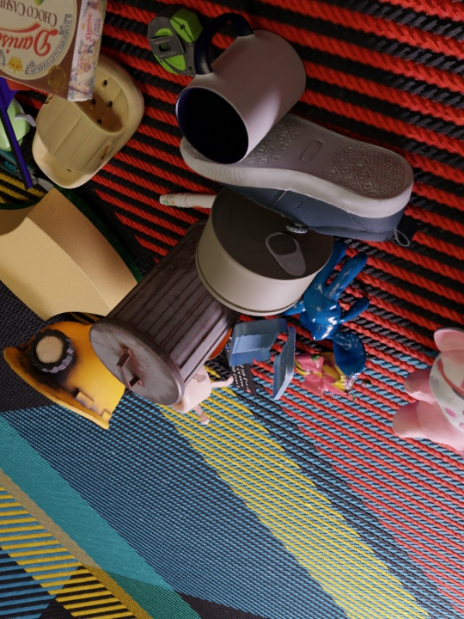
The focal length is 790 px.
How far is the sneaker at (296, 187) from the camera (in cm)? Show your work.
Edge pixels: (180, 142), (412, 229)
Physical size across the view ≈ 23.7 cm
Size in pixels = √((412 - 180)² + (229 - 142)²) = 248 px
Distance from the camera = focal length · physical size / size in pixels = 790 · 23.7 / 248 = 75.5 cm
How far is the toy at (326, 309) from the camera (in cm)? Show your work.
Edge pixels: (343, 241), (343, 375)
Physical size across the view ≈ 14.9 cm
Size in pixels = 375 - 241 = 134 px
Distance from the camera = focal length · physical size / size in pixels = 790 · 14.9 / 134 = 87.8 cm
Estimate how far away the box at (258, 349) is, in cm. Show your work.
Edge pixels: (274, 318), (274, 399)
Physical size across the view ≈ 10.0 cm
Size in pixels = 399 - 318 = 81 px
Distance from the camera = focal length · physical size / size in pixels = 790 · 10.0 / 81 = 97.5 cm
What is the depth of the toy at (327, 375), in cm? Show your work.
Edge pixels: (300, 382), (353, 383)
Physical size across the view ≈ 6.6 cm
Size in pixels = √((353 - 300)² + (383 - 382)²) = 53 px
Distance from the camera = focal length · physical size / size in pixels = 790 · 6.6 / 53 = 98.4 cm
